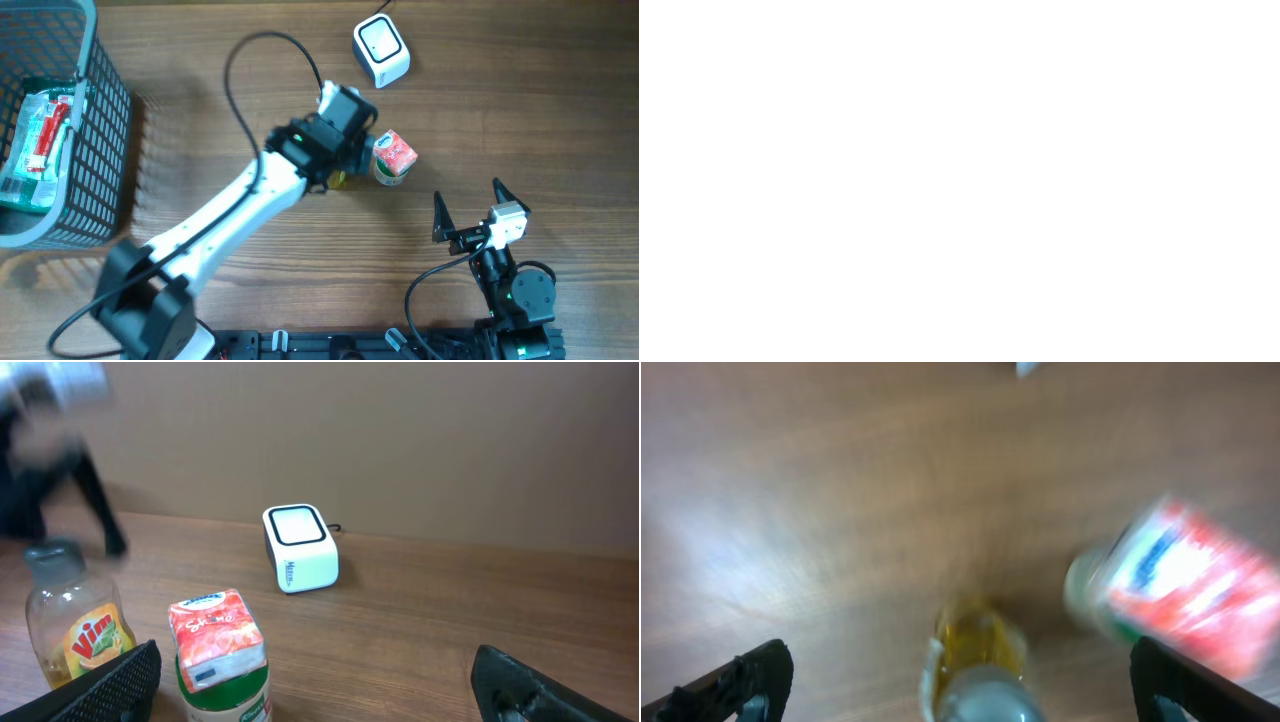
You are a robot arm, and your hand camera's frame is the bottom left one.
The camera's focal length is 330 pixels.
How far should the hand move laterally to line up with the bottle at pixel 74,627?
17.3 centimetres left

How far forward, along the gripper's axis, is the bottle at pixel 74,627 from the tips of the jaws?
Around 10.9 centimetres

